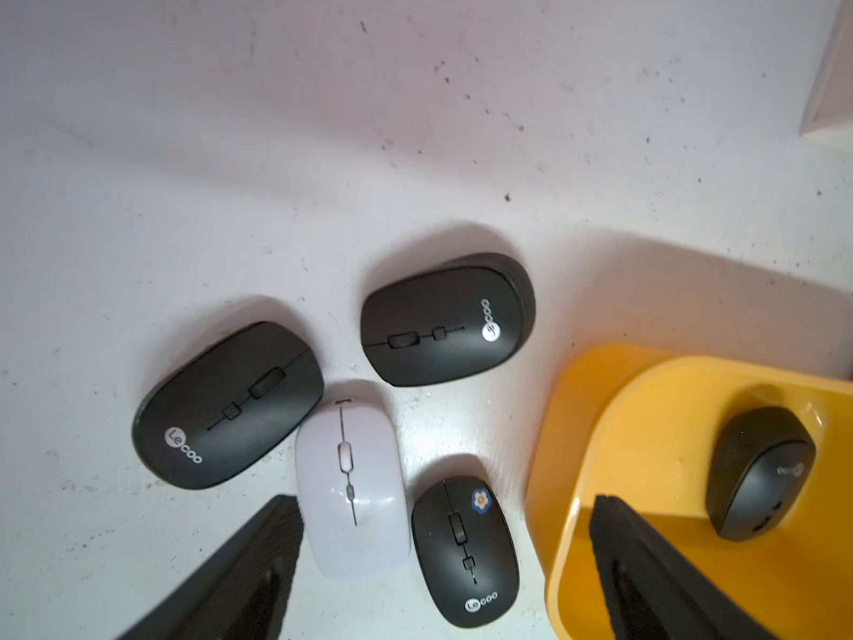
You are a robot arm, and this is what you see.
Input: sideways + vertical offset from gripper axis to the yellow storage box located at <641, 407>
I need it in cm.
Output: 13.3 cm right, then 7.2 cm down
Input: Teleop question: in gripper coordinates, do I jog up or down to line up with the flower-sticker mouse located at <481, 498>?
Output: down
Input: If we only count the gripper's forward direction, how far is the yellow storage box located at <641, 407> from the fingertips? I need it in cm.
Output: 12.6 cm
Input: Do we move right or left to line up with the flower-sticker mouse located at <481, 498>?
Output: right
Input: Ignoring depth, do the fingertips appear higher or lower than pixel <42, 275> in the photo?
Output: lower
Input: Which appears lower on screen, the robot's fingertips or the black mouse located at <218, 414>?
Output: the robot's fingertips
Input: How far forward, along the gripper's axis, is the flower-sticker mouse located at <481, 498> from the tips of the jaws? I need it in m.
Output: 0.085 m
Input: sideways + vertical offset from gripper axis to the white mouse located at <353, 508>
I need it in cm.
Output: 4.9 cm left, then 9.0 cm down
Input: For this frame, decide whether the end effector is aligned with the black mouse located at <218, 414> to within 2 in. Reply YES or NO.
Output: NO
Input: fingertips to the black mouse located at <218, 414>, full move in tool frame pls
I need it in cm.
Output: 10.8 cm left, then 3.0 cm down, then 7.1 cm forward
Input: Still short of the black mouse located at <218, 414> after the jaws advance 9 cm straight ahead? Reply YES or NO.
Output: NO
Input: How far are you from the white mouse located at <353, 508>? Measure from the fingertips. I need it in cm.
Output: 12.3 cm
